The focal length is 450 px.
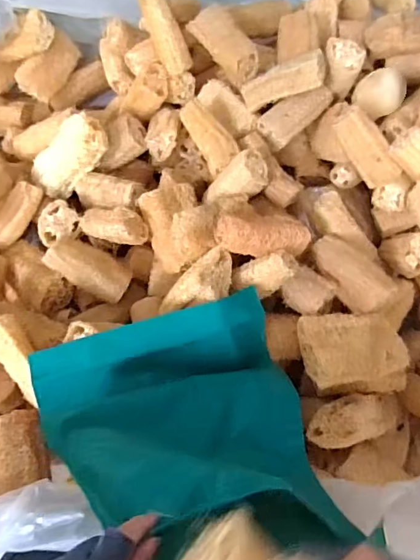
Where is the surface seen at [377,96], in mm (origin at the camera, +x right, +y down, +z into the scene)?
(242, -265, 639)

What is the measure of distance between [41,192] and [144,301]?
9.30 inches

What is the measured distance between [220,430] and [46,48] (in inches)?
26.12

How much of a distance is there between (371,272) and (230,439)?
27.2 cm

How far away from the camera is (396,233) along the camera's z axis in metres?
0.683

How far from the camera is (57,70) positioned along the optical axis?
791mm

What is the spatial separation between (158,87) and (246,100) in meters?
0.139

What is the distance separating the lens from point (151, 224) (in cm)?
63.6

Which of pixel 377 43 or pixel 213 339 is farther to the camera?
pixel 377 43

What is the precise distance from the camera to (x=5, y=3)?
0.718m

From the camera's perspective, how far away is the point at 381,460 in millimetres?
546

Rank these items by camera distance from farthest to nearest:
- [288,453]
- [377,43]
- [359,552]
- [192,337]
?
[377,43] > [192,337] > [288,453] > [359,552]

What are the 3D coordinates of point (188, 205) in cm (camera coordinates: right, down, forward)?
(-3.0, -10.7, 65.0)

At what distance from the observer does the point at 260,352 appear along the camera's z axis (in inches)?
21.98

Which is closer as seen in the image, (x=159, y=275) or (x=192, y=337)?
(x=192, y=337)

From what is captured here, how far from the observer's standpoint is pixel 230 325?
21.48 inches

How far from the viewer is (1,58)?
795 millimetres

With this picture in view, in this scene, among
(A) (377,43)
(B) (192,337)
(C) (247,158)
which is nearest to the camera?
(B) (192,337)

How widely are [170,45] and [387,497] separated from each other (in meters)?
0.669

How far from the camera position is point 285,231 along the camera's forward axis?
22.37 inches

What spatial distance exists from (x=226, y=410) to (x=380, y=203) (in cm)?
39.5

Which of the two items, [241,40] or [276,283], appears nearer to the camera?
[276,283]

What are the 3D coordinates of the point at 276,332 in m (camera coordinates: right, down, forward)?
(0.088, 0.069, 0.593)
